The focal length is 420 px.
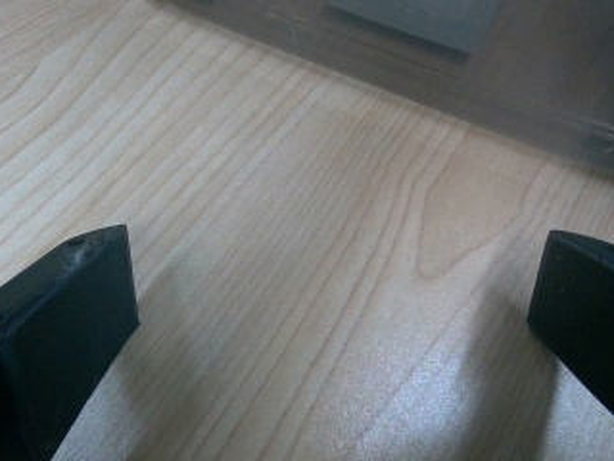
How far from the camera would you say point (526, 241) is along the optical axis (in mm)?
107

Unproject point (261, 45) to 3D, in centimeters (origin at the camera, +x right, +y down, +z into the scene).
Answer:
(-1.5, -6.0, 13.3)

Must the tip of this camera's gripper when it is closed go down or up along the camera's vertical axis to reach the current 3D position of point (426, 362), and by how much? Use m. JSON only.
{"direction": "down", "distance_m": 0.022}

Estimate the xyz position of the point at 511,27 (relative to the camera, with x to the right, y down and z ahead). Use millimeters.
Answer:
(68, -68, 141)

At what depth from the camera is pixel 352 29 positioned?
138 mm

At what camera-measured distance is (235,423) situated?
0.09m

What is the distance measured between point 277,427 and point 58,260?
0.05m

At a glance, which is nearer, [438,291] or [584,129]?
[438,291]

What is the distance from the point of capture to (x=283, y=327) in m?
0.10

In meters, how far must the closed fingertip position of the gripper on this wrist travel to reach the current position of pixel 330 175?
0.02

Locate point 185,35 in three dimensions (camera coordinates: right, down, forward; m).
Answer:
(-0.040, -0.064, 0.134)

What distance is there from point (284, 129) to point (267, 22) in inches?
1.81

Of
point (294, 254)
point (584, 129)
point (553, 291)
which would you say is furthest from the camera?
point (584, 129)

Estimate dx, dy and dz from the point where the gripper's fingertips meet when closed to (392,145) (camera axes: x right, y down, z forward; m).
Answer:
(0.018, -0.032, 0.004)

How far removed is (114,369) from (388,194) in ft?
0.26

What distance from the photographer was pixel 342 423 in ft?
0.28

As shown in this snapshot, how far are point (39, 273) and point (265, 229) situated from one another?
0.05 m

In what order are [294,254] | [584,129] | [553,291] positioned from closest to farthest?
[553,291] < [294,254] < [584,129]

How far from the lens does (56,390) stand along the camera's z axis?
6.2 centimetres

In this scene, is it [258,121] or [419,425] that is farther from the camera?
[258,121]

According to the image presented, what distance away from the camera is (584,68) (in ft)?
0.44

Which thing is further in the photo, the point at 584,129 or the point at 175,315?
the point at 584,129

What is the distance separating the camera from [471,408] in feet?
0.29

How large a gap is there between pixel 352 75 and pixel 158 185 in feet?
0.22

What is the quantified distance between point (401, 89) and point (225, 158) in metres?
0.06

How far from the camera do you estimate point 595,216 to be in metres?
0.11

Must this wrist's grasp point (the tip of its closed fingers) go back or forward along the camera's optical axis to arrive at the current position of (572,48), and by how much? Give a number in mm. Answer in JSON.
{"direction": "forward", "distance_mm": 24}
